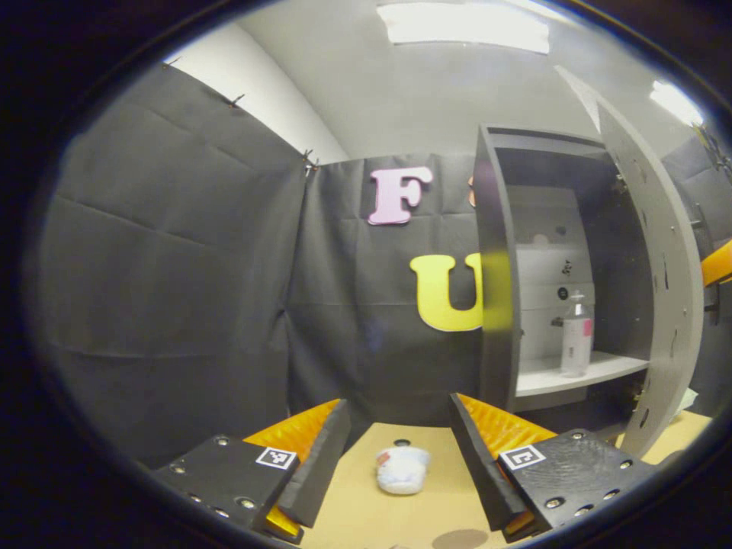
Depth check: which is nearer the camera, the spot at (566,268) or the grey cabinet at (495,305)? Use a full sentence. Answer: Depth-wise, of the spot at (566,268) and the grey cabinet at (495,305), the nearer is the grey cabinet at (495,305).
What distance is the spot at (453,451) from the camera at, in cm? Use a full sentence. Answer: The spot at (453,451) appears at a camera distance of 58.5 centimetres.
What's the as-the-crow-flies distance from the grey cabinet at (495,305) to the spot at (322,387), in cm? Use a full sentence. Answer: Between the grey cabinet at (495,305) and the spot at (322,387), the distance is 82.0 centimetres.
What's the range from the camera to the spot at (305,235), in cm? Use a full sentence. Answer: The spot at (305,235) appears at a camera distance of 109.5 centimetres.
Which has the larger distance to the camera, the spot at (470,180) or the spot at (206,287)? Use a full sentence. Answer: Comparing the spot at (206,287) and the spot at (470,180), the more distant object is the spot at (470,180).
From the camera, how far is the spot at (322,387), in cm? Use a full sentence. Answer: The spot at (322,387) lies at roughly 95.0 centimetres from the camera.
